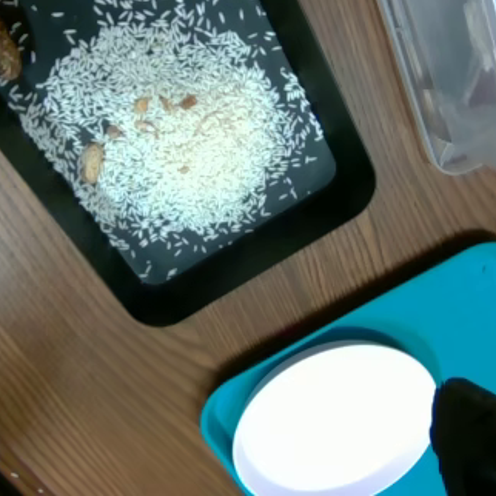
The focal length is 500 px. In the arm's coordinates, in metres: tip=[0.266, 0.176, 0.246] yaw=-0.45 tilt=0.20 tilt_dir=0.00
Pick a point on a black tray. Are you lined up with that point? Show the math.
Black tray: pixel (159, 304)
Spot straight below the gripper: (129, 135)
Offset right in the picture ~ 0.016 m
Offset up in the picture ~ -0.122 m
Picture right, in the arm's axes = (cos(yaw), sin(yaw)) = (cos(-0.45), sin(-0.45)) = (0.900, -0.435)
Picture up, in the arm's axes = (-sin(yaw), cos(yaw)) = (0.435, 0.900)
Move = offset right * picture right + offset up * picture up = 0.016 * (0.900, -0.435) + (-0.122) * (0.435, 0.900) = (-0.039, -0.117) m
Target = tip + move = (0.266, 0.176) + (-0.039, -0.117) = (0.227, 0.059) m
Distance to move = sqrt((-0.039)**2 + (-0.117)**2) = 0.123 m
Lined up (within 0.02 m)? 0.123 >= 0.02, so no
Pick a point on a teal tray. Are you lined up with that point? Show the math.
Teal tray: pixel (461, 316)
Spot straight below the gripper: (129, 135)
Offset right in the picture ~ 0.279 m
Offset up in the picture ~ -0.165 m
Picture right, in the arm's axes = (cos(yaw), sin(yaw)) = (cos(-0.45), sin(-0.45)) = (0.900, -0.435)
Picture up, in the arm's axes = (-sin(yaw), cos(yaw)) = (0.435, 0.900)
Move = offset right * picture right + offset up * picture up = 0.279 * (0.900, -0.435) + (-0.165) * (0.435, 0.900) = (0.179, -0.270) m
Target = tip + move = (0.266, 0.176) + (0.179, -0.270) = (0.445, -0.094) m
Distance to move = sqrt(0.179**2 + (-0.270)**2) = 0.324 m
Lined up (within 0.02 m)? 0.324 >= 0.02, so no
